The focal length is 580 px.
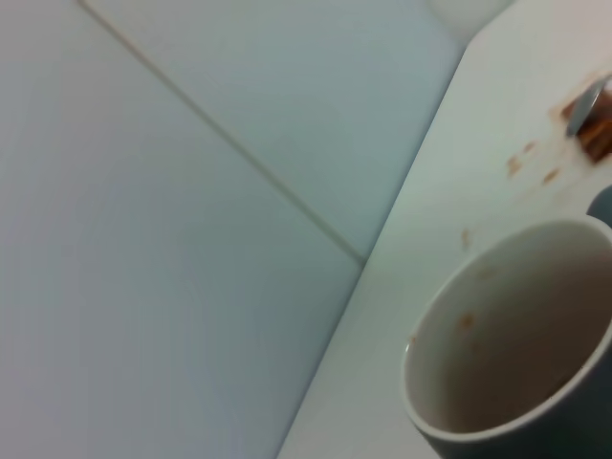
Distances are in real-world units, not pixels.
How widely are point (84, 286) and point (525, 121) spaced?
14.01 inches

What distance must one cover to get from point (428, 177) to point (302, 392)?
0.787 ft

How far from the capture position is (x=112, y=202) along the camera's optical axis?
0.42m

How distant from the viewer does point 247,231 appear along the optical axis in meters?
0.47

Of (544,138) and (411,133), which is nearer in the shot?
(544,138)

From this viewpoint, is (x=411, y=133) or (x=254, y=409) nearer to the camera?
(x=254, y=409)

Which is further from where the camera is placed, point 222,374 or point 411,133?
point 411,133

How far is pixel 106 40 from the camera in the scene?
0.46m

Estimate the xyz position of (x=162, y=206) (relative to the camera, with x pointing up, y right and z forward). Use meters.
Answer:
(0.019, -0.103, 0.437)

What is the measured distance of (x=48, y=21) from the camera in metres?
0.44

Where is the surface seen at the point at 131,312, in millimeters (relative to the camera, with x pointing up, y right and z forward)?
(-54, -113, 394)

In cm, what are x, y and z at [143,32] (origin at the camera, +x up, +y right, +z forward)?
(16.6, -12.9, 48.9)

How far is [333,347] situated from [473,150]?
0.21 metres

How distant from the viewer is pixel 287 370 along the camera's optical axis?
445 mm

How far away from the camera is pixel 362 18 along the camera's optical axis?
67.2 centimetres

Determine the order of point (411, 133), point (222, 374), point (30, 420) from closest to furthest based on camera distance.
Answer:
point (30, 420) < point (222, 374) < point (411, 133)

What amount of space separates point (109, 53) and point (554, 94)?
351mm

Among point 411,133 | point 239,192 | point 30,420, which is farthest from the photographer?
point 411,133

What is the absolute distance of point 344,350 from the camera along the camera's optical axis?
45.0 cm

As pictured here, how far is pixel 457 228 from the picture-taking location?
44.0cm

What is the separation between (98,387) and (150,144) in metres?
0.19

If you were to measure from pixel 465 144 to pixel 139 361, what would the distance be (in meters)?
0.34

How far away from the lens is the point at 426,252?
0.45 meters
